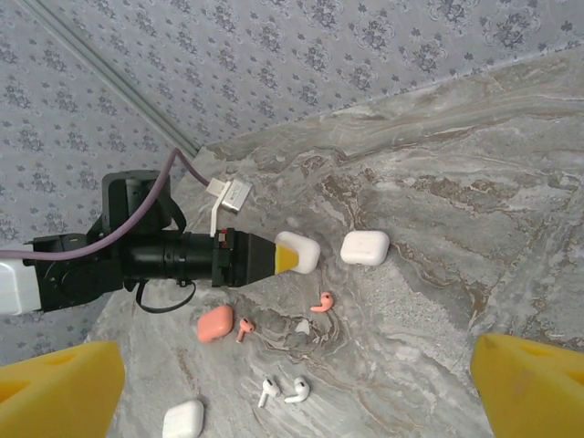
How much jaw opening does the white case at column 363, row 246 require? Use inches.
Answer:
~1.6 inches
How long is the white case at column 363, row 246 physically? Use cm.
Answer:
~5.8 centimeters
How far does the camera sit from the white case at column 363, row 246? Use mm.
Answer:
~430 millimeters
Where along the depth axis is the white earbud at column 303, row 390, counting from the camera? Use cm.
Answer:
~37.7 centimeters
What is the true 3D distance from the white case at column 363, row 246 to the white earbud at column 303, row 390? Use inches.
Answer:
~6.8 inches
